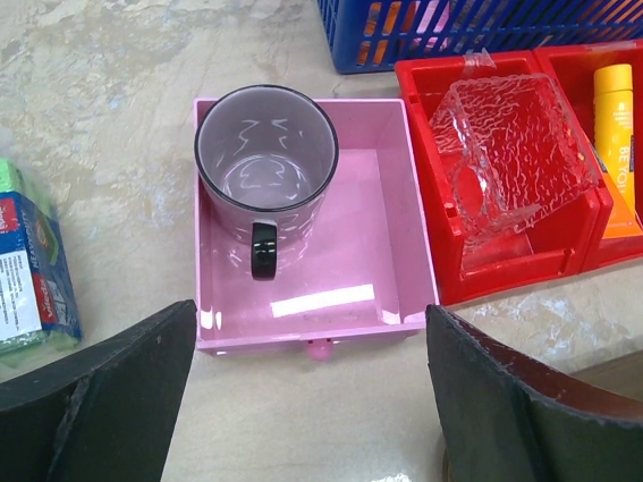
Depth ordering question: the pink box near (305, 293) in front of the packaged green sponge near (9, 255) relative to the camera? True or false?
false

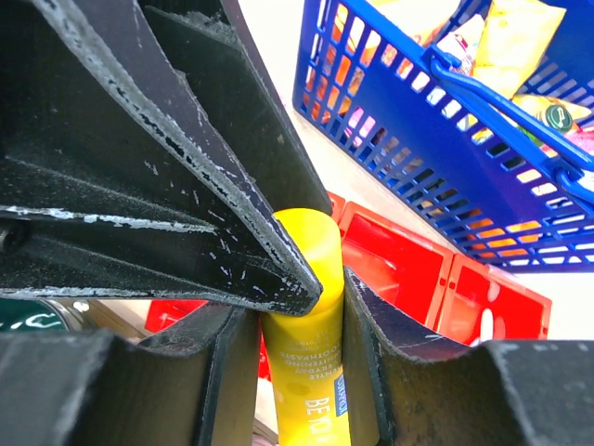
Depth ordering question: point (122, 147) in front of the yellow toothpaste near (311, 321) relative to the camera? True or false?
true

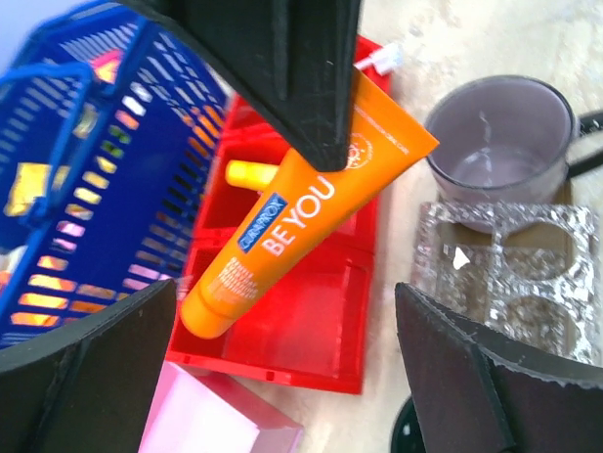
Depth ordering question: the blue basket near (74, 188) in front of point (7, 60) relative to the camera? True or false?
true

